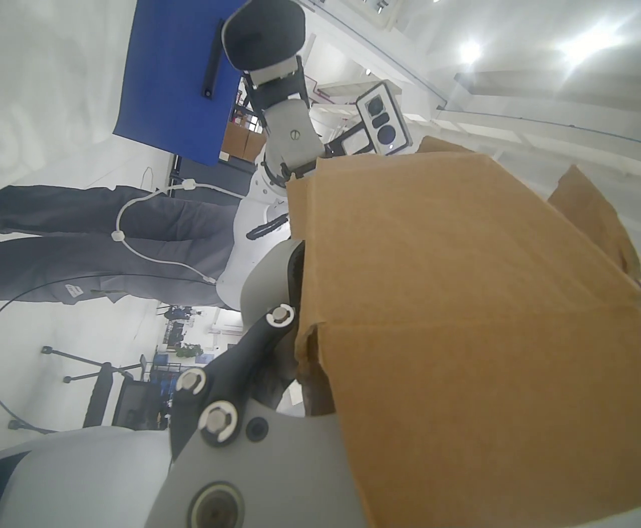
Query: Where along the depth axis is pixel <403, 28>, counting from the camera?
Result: about 477.2 centimetres
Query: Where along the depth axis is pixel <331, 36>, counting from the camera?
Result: about 456.2 centimetres
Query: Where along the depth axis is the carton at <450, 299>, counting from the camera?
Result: about 6.5 centimetres
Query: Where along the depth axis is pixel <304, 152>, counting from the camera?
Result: about 21.6 centimetres
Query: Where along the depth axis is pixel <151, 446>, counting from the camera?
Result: about 31.1 centimetres
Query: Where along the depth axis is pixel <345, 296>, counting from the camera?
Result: about 6.5 centimetres
